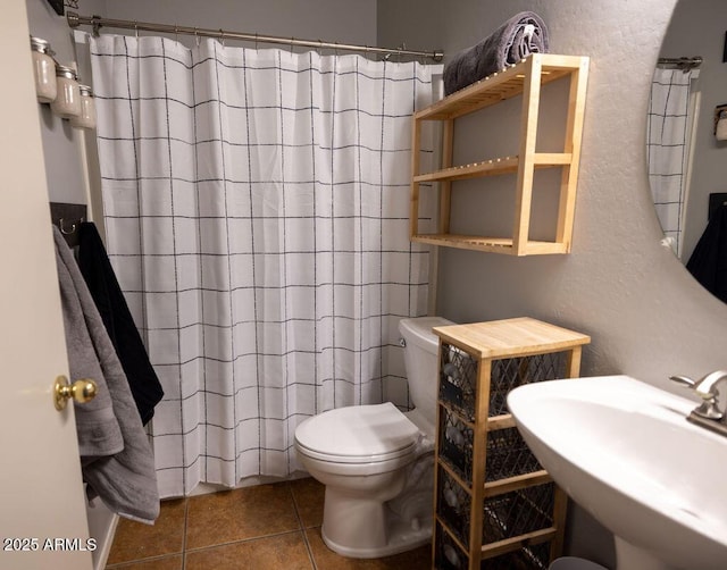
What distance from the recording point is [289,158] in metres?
1.79

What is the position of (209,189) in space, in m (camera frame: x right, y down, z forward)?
(-0.62, -0.38, 1.72)

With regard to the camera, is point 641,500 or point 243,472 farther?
point 243,472

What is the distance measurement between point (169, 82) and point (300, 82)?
0.50 metres

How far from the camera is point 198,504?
75.3 inches

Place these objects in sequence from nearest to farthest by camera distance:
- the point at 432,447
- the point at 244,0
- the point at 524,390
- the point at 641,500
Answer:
the point at 641,500
the point at 524,390
the point at 432,447
the point at 244,0

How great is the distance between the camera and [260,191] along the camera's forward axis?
1786mm

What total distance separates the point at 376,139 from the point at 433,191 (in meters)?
0.34

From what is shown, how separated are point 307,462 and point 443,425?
0.51 metres

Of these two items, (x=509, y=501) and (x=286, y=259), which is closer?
(x=509, y=501)

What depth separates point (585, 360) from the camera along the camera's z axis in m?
1.23

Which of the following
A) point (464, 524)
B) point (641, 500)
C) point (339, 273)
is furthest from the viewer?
point (339, 273)

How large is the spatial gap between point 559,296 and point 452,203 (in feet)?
2.37

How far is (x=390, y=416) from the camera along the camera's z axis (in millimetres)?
1712

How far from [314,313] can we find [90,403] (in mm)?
955

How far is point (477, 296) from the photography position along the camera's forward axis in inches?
67.6

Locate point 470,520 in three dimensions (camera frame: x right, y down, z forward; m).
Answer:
(0.29, 0.64, 1.17)

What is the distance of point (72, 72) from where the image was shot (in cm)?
122

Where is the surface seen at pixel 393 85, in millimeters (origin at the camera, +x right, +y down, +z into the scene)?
(129, -857, 1854)

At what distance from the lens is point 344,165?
186 centimetres

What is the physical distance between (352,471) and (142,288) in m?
1.08

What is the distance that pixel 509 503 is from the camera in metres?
1.32

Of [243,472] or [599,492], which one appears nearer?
[599,492]
